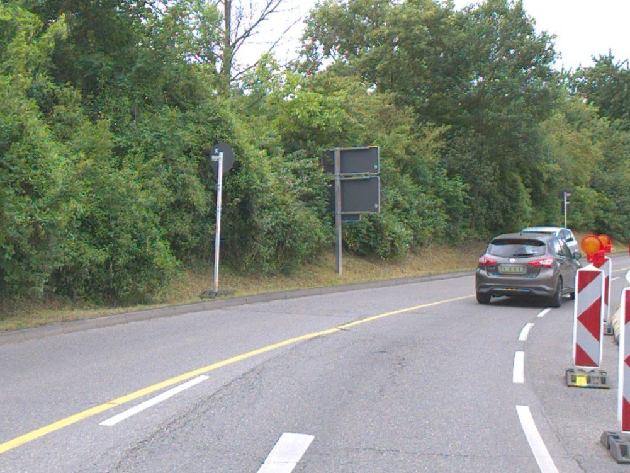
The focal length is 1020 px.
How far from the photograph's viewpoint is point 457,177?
40717 millimetres

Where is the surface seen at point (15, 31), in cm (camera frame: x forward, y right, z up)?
(1492, -448, 293)

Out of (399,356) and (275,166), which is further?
(275,166)

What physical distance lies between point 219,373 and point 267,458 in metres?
3.89

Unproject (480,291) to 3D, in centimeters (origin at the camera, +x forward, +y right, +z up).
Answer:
(2226, 355, -114)

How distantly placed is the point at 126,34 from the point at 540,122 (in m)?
31.7

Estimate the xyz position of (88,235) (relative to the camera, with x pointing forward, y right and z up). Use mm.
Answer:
(17976, -4054, 26)

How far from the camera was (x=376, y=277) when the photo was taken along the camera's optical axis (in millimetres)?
28768

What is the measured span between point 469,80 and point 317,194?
553 inches

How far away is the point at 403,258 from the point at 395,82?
9.35m

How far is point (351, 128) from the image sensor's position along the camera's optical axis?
34.9m

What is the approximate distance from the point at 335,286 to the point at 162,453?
1808 cm

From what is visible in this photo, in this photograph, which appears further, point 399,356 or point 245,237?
point 245,237

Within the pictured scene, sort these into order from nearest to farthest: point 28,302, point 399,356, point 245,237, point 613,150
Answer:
point 399,356 < point 28,302 < point 245,237 < point 613,150

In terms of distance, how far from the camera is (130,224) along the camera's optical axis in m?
17.9

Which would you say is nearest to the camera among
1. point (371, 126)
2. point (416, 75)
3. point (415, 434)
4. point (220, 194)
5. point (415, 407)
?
point (415, 434)

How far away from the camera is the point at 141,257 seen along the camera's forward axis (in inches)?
740

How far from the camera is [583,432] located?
8.49 metres

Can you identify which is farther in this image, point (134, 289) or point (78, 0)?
point (78, 0)

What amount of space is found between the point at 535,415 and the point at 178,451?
3.60 meters

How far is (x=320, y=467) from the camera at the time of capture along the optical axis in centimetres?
686

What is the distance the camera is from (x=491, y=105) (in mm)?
42944

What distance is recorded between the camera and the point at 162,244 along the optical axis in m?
18.8
